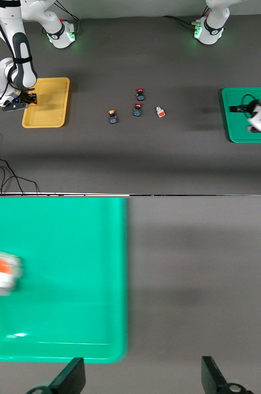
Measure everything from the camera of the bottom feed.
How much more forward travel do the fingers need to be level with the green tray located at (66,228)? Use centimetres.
~15.0 centimetres
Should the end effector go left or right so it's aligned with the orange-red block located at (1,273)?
left
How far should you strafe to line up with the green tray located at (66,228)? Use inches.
left: 4.9 inches
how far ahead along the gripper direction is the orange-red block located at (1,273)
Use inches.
~5.6 inches
